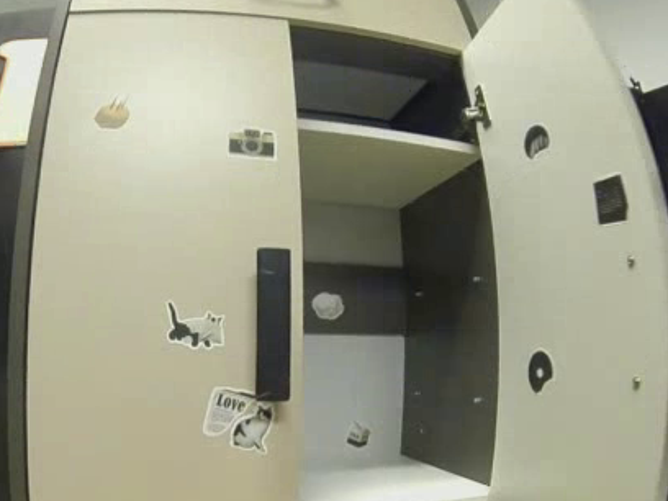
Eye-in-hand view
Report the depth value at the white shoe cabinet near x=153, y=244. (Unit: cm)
The white shoe cabinet near x=153, y=244 sits about 42.7 cm away.

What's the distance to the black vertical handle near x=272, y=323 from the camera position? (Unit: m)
Roughly 0.413 m.

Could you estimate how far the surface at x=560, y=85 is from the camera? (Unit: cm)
Maybe 45.4 cm.

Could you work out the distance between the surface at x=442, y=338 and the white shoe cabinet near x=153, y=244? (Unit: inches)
It comes to 15.8 in.

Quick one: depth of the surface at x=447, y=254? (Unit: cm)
Approximately 66.7 cm.

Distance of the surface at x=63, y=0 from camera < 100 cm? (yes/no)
yes

